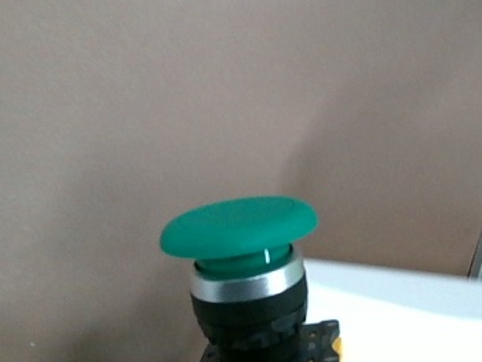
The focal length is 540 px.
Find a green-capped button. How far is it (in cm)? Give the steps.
Position in the image: (237, 238)
Endpoints: (162, 248), (315, 228)
Size in pixels = √((315 - 162)² + (248 - 228)²) = 154 px
Physical size ≈ 4.2 cm
Distance from the camera = focal length · physical size / size in pixels = 540 · 4.2 / 154 = 14.7 cm
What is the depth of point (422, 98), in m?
0.319
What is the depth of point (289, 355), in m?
0.144
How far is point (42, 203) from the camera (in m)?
0.298
